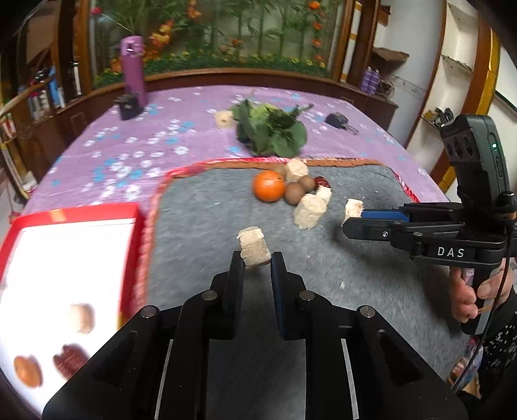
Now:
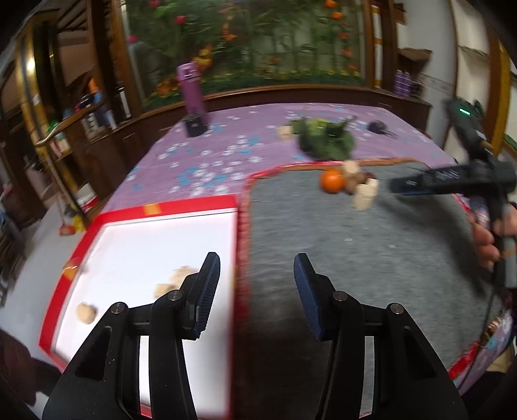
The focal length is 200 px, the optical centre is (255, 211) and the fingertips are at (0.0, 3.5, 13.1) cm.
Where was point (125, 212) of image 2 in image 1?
[36, 217]
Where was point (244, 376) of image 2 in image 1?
out of view
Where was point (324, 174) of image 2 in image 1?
[259, 175]
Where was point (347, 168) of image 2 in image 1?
[292, 168]
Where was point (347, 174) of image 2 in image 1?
[291, 177]
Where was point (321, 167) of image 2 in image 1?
[258, 165]
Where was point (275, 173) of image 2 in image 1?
[197, 170]
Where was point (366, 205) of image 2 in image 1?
[312, 223]
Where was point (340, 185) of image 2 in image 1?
[278, 192]
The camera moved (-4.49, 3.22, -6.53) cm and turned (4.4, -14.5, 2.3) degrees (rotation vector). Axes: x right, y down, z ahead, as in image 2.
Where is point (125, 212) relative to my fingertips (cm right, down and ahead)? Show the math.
Same point in image 1: (36, 217)
Lens distortion: too large to triangulate
Depth by eye ~ 28.1 cm
Right of the camera ~ -21.7 cm
Down from the camera ~ 0.3 cm
Offset = (right, down, depth) - fingertips = (-21.7, 0.3, 28.1) - (0.0, 3.5, 13.1) = (-21.7, -3.2, 15.0) cm
Between the fingers? no
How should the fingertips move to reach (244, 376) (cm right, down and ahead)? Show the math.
Same point in image 1: out of view, so can't triangulate
Depth by eye ~ 12.2 cm
Right of the camera ~ -1.0 cm
Down from the camera ~ 13.7 cm
Offset = (right, down, depth) - fingertips = (-1.0, 13.7, 12.2) - (0.0, 3.5, 13.1) = (-1.0, 10.2, -0.9) cm
Between the fingers? no
